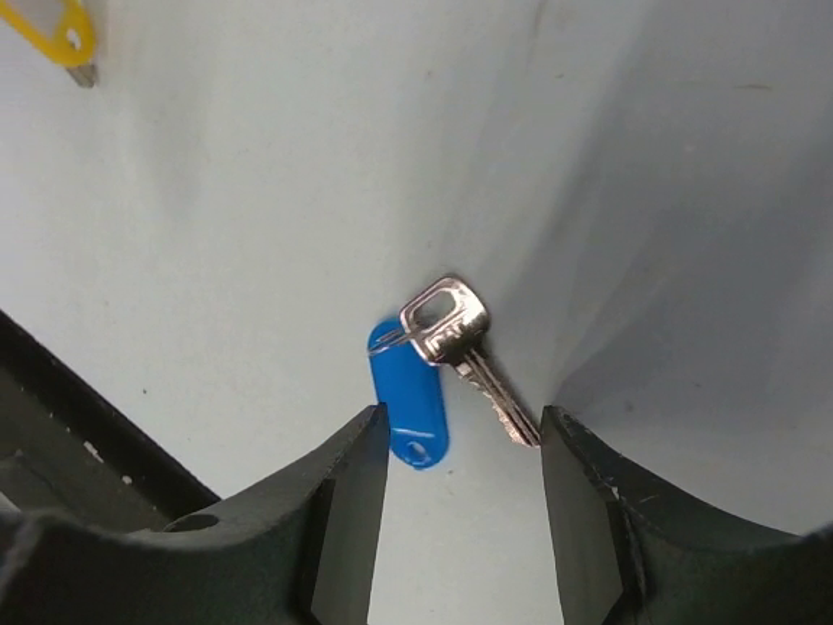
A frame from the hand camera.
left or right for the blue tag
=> left
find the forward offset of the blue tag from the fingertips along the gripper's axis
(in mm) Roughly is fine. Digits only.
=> 17
